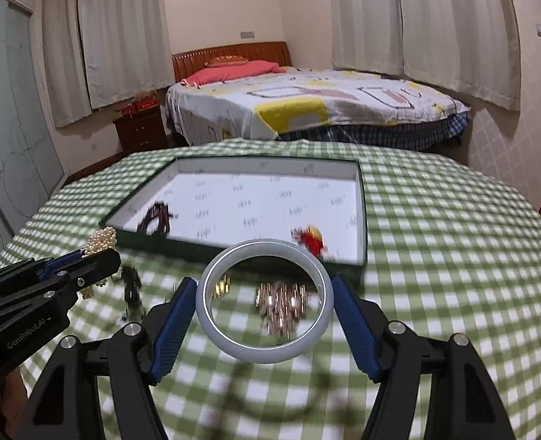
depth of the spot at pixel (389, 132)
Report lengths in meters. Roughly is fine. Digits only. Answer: 0.8
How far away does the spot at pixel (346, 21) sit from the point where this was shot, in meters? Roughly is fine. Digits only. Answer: 1.4
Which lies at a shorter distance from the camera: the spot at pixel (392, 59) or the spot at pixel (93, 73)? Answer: spot at pixel (392, 59)
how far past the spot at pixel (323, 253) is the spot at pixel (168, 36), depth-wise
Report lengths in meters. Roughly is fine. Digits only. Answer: 1.6
